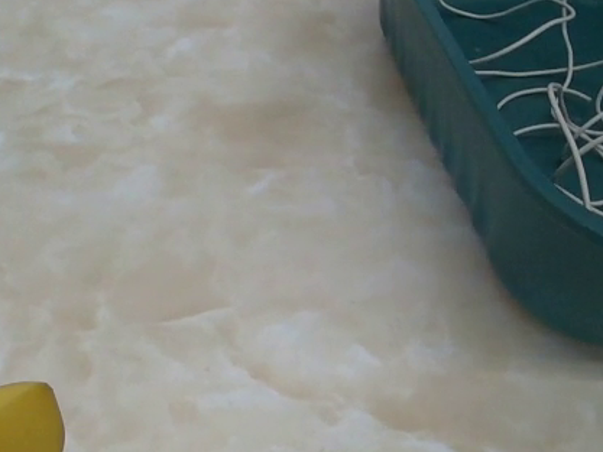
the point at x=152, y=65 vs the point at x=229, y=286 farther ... point at x=152, y=65
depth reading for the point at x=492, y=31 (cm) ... 29.0
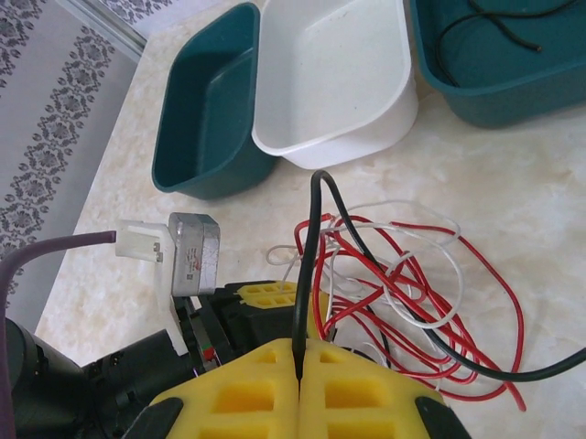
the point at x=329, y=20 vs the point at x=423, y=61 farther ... point at x=329, y=20
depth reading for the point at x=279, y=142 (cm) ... 38.8
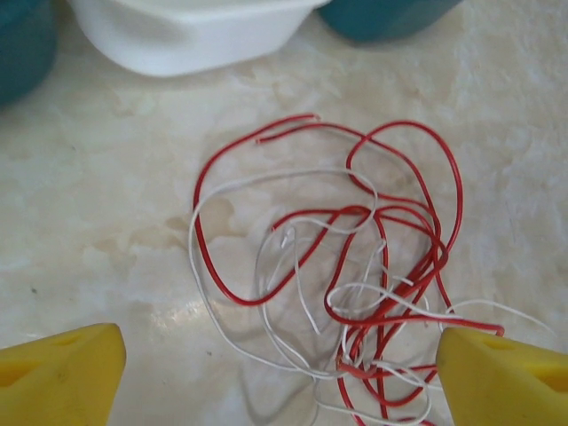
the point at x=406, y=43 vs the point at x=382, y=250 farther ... point at x=406, y=43
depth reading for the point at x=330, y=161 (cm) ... 24.6
